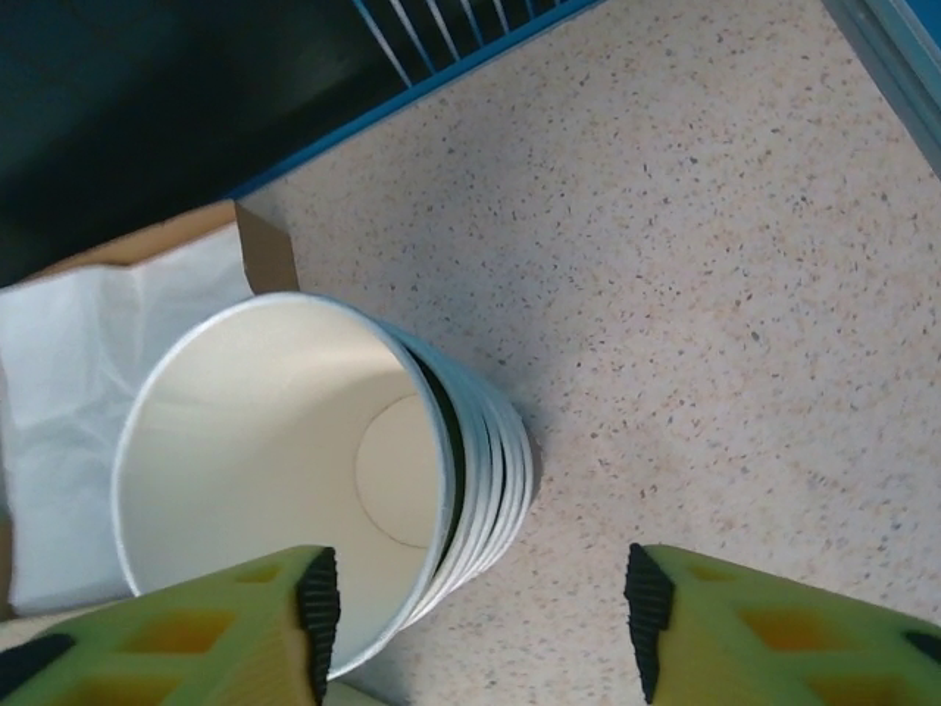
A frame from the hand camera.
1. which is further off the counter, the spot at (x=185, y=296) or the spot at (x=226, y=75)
the spot at (x=226, y=75)
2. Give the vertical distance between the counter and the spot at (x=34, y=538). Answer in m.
0.047 metres
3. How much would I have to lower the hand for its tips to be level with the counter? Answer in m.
0.230 metres
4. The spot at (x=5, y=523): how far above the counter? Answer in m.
0.047 metres
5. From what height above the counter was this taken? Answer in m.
0.324 metres
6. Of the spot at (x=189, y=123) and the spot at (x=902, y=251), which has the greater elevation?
the spot at (x=189, y=123)
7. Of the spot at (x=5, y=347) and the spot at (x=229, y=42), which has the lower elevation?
the spot at (x=5, y=347)
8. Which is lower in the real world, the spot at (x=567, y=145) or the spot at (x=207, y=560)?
the spot at (x=567, y=145)
